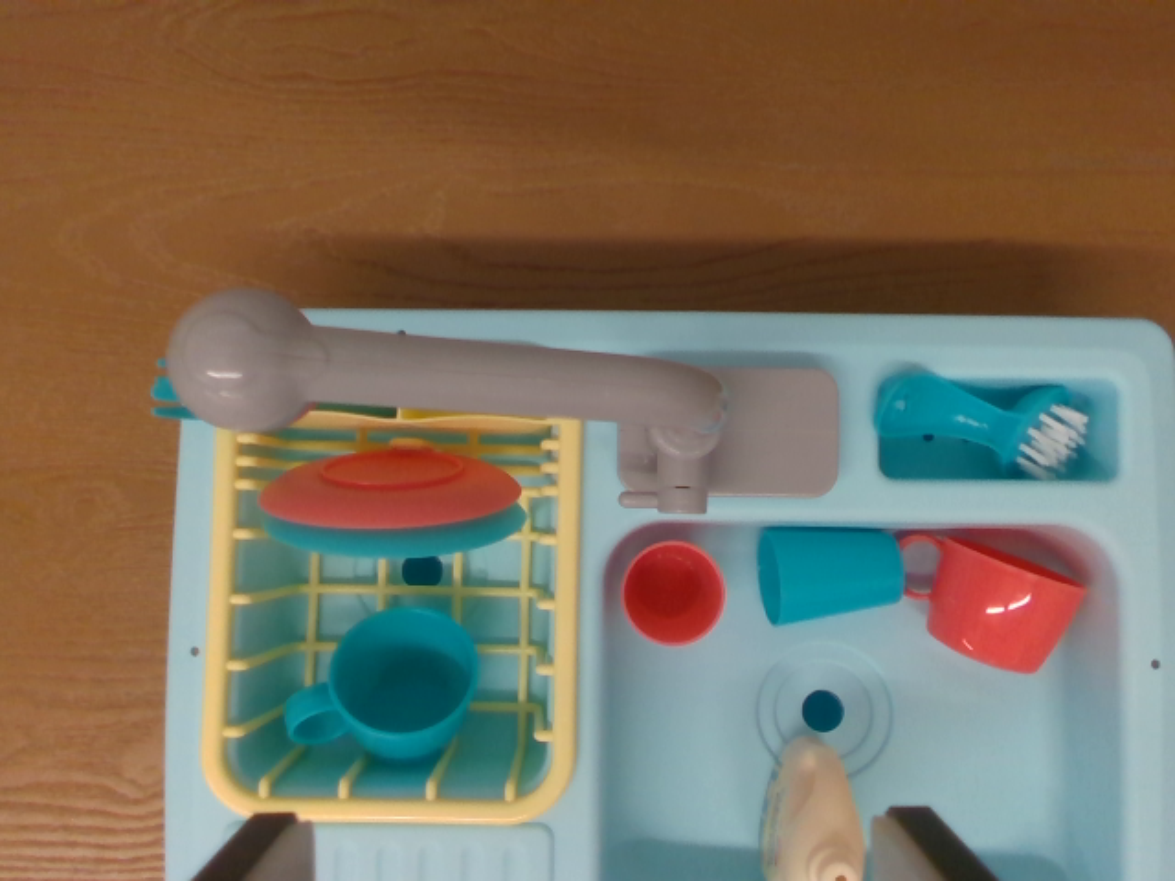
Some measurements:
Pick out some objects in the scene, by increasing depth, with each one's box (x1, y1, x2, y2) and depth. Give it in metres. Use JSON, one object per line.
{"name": "gray toy faucet", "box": [167, 288, 727, 514], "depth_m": 0.247}
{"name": "red plate", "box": [259, 448, 521, 530], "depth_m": 0.400}
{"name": "white plastic bottle", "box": [760, 738, 865, 881], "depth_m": 0.416}
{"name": "teal scrub brush", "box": [874, 373, 1089, 479], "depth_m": 0.446}
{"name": "red cup", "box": [900, 534, 1085, 674], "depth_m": 0.448}
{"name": "teal cup", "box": [758, 527, 903, 626], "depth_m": 0.460}
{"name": "yellow dish rack", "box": [202, 411, 582, 824], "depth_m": 0.464}
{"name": "light blue toy sink", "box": [167, 312, 1175, 881], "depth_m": 0.475}
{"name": "teal cup", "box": [285, 608, 479, 762], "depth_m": 0.477}
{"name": "red cup", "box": [622, 541, 725, 646], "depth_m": 0.495}

